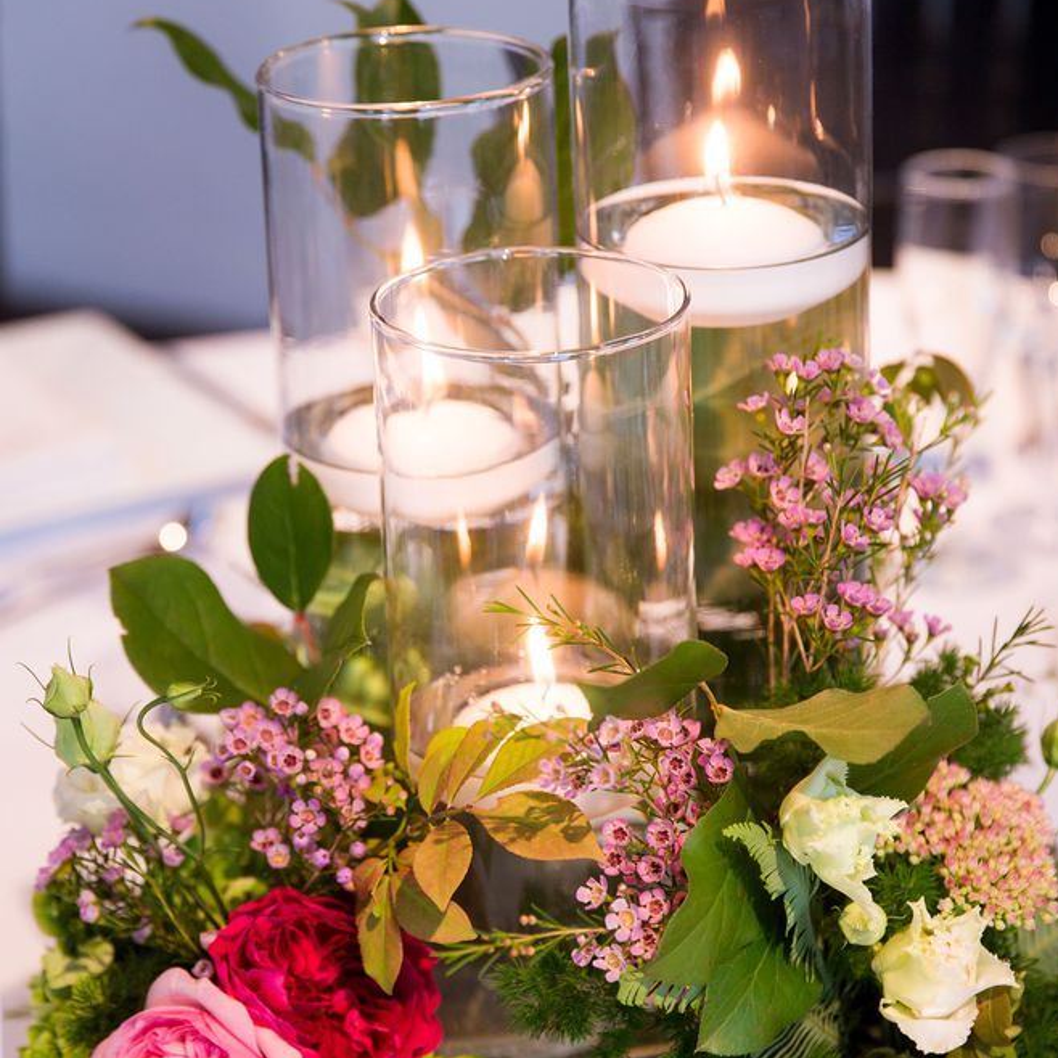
- Guess how far the white wax candle at column 727, row 253 is from the lens. Measure in cm. Roughly is fine.
- 90 centimetres
- Judging from the image, how far is the glass cylinder vase at column 529, row 526 from the white wax candle at column 727, row 253 (cm)? Roughly is fine.
- 12 centimetres
- Estimate the actual length of the white wax candle at column 727, row 253. Measure in cm. Roughly is fine.
- 9 centimetres
